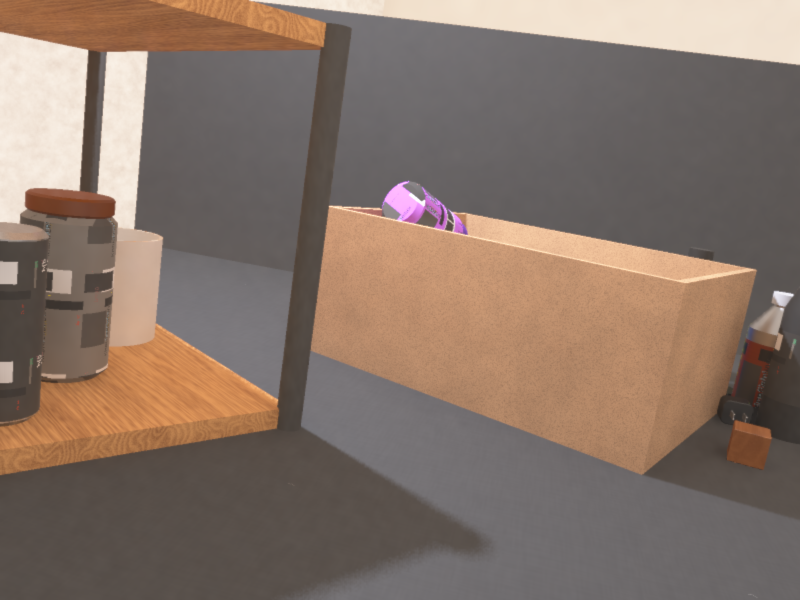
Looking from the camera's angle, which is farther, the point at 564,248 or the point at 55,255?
the point at 564,248

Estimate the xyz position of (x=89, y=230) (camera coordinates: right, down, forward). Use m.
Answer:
(-0.243, -0.054, 0.564)

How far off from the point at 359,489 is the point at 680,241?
1032 mm

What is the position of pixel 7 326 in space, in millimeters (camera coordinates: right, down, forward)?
(-259, 17, 475)

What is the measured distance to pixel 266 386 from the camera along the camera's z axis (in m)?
0.70

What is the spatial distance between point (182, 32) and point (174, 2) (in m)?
0.13

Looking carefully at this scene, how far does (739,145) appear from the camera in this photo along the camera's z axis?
130.5cm

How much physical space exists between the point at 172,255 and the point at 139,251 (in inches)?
25.63

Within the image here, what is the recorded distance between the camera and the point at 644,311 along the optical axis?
0.61 metres

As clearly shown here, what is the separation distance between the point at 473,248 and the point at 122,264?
33.6cm

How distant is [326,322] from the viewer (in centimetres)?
82.9

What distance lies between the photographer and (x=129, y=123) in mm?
3908

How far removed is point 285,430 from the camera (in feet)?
1.97

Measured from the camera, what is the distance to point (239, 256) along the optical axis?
154.0 centimetres

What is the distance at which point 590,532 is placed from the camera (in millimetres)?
506

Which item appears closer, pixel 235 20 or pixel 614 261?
pixel 235 20

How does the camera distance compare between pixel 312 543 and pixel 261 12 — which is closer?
pixel 312 543
